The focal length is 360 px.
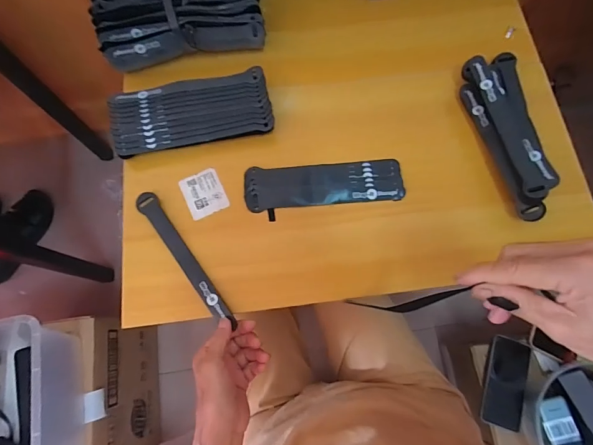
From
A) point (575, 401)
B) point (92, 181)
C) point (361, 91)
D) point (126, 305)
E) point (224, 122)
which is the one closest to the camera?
point (126, 305)

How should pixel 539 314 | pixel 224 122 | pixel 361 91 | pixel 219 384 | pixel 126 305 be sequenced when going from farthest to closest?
1. pixel 361 91
2. pixel 224 122
3. pixel 126 305
4. pixel 219 384
5. pixel 539 314

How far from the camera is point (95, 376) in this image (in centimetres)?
60.7

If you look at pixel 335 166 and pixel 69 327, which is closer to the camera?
pixel 335 166

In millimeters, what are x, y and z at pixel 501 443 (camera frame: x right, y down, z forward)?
(384, 415, 661)

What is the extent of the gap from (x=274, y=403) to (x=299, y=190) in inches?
10.85

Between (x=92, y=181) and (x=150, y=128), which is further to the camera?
(x=92, y=181)

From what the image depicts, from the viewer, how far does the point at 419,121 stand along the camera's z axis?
49.2 cm

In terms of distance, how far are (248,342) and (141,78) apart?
1.303 ft

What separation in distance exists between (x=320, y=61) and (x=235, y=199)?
0.25 meters

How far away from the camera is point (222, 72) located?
1.732ft

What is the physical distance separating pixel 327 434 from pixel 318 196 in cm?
26.6

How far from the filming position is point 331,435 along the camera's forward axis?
35.9 cm

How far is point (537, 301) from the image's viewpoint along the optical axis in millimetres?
230

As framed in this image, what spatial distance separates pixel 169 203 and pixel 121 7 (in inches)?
9.77

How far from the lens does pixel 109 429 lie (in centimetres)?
62.4

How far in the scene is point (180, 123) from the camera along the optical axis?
1.510ft

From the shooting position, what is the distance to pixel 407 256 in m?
0.43

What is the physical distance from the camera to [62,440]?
55.2 centimetres

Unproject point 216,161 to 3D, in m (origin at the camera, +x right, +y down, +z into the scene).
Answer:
(-0.105, -0.080, 0.467)

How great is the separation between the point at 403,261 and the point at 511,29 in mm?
402

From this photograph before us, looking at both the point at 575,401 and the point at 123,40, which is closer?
the point at 123,40

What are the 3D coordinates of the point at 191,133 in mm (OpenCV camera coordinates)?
(-136, -114, 462)
